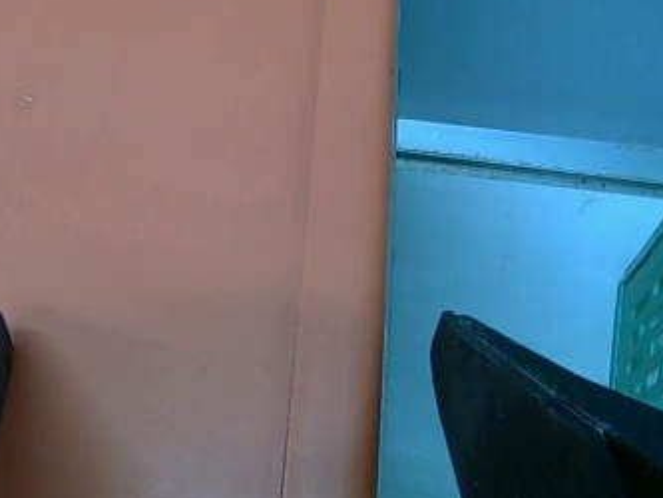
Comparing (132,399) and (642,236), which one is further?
(642,236)

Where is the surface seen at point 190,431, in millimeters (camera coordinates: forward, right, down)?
(137, -25, 32)

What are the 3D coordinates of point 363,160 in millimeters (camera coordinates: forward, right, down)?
(154, 6, -17)

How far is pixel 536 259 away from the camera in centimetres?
39.6

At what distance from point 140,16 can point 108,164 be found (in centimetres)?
3.9

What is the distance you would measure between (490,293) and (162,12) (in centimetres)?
25.6

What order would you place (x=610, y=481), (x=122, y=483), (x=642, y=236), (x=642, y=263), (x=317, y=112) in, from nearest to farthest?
(x=610, y=481) → (x=122, y=483) → (x=317, y=112) → (x=642, y=263) → (x=642, y=236)

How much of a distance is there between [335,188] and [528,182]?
286 millimetres

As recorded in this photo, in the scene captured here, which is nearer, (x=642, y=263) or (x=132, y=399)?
(x=132, y=399)

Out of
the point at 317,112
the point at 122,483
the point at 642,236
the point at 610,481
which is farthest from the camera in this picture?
the point at 642,236

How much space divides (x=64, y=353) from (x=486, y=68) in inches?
11.88

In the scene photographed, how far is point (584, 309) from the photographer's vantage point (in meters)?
0.385

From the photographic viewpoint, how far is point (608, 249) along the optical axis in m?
0.396

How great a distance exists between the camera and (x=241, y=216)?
15.3 cm

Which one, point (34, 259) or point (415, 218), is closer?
point (34, 259)

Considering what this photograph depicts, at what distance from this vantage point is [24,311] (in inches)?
5.80

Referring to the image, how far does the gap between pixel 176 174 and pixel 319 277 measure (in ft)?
0.124

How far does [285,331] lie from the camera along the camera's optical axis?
14.4cm

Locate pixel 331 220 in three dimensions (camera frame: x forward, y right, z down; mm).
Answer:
(149, 0, -6)

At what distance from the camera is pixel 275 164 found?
15.7 cm

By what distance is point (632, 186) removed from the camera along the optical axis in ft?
1.374

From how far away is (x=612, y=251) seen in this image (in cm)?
39.5

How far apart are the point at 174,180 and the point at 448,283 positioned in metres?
0.255
